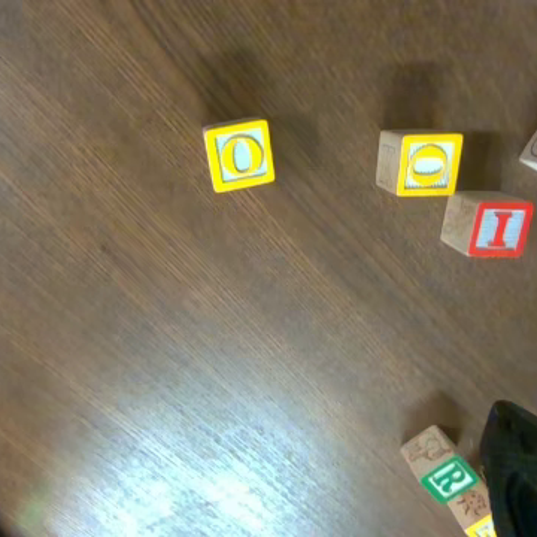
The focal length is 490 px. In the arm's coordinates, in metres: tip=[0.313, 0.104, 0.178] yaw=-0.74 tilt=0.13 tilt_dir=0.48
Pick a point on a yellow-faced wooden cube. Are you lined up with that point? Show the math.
Yellow-faced wooden cube: at (237, 140)
Going straight down, the gripper lands at: (197, 220)
Gap right in the picture ≈ 0.019 m
Gap up in the picture ≈ 0.046 m
Picture right, in the arm's axes = (cos(yaw), sin(yaw)) = (cos(-0.74), sin(-0.74)) = (0.738, -0.674)
Picture up, in the arm's axes = (-sin(yaw), cos(yaw)) = (0.674, 0.738)
Move = gap right × picture right + gap up × picture up = 0.019 × (0.738, -0.674) + 0.046 × (0.674, 0.738) = (0.045, 0.021) m
Target = tip + move = (0.313, 0.104) + (0.045, 0.021) = (0.358, 0.125) m
Distance to move = √(0.045² + 0.021²) = 0.050 m
Lined up (within 0.02 m)? 0.050 ≥ 0.02, so no
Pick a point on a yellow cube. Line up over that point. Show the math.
Yellow cube: at (419, 155)
Going straight down, the gripper lands at: (197, 220)
Gap right in the picture ≈ 0.109 m
Gap up in the picture ≈ 0.040 m
Picture right, in the arm's axes = (cos(yaw), sin(yaw)) = (cos(-0.74), sin(-0.74)) = (0.738, -0.674)
Picture up, in the arm's axes = (-sin(yaw), cos(yaw)) = (0.674, 0.738)
Move = gap right × picture right + gap up × picture up = 0.109 × (0.738, -0.674) + 0.040 × (0.674, 0.738) = (0.107, -0.044) m
Target = tip + move = (0.313, 0.104) + (0.107, -0.044) = (0.420, 0.060) m
Distance to move = √(0.107² + (-0.044)²) = 0.116 m
Lined up before the move (within 0.02 m)? 0.116 ≥ 0.02, so no
